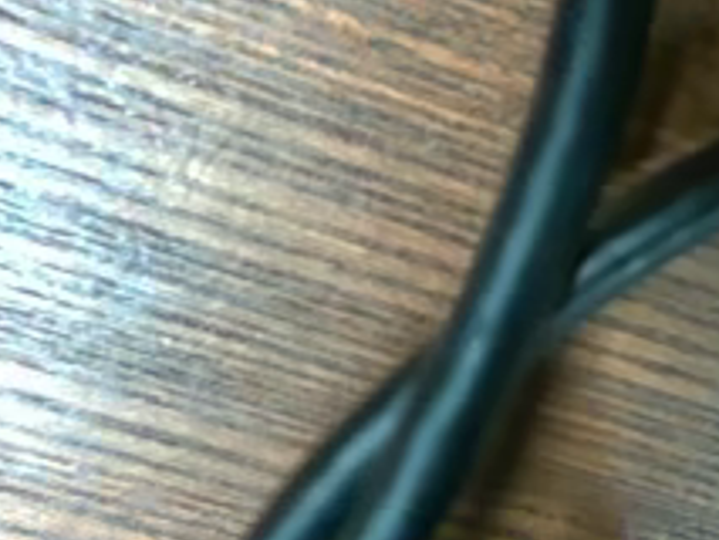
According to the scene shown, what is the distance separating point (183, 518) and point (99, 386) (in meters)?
0.014

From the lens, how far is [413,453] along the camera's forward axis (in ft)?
0.269

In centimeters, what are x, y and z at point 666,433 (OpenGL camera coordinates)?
(2.4, -1.3, -8.5)

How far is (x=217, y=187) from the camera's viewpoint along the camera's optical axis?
0.081m

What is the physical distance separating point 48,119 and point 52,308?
15mm

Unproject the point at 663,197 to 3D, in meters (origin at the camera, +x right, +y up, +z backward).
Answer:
(0.021, 0.005, -0.073)

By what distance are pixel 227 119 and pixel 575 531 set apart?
0.143ft

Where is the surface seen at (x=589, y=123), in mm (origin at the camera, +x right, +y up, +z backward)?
(15, 9, -69)

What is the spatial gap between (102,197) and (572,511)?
44 mm

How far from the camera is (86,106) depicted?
0.080m

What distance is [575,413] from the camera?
8.5 centimetres

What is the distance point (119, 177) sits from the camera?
82 mm

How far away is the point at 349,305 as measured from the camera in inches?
3.29

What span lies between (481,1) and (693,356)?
0.031 metres

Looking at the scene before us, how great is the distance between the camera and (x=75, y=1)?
0.076 meters

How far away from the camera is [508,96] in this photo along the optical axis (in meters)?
0.074

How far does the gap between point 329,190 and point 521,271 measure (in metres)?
0.015

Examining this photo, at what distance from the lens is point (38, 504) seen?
9.7 cm
